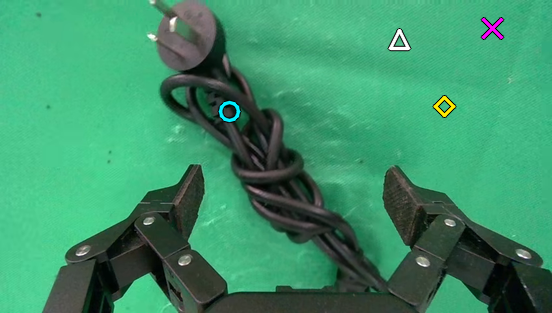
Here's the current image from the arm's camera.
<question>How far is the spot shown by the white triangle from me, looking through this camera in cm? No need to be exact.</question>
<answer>33 centimeters</answer>
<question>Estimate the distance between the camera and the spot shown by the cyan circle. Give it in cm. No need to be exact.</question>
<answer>28 centimeters</answer>
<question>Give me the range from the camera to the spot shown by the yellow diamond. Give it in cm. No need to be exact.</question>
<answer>34 centimeters</answer>
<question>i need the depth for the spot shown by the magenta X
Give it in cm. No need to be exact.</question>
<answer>32 centimeters</answer>
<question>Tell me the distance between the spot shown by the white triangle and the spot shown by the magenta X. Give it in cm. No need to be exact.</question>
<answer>10 centimeters</answer>
